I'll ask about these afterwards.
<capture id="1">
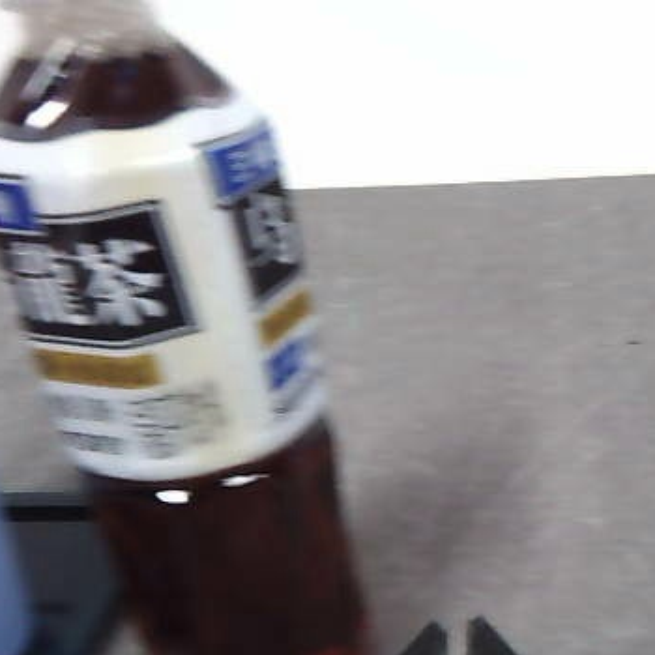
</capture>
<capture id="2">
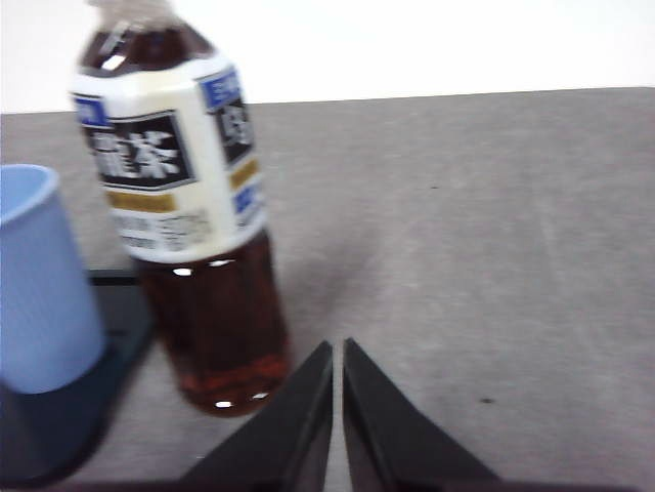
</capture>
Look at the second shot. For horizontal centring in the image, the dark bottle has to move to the right.
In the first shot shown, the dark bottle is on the left.
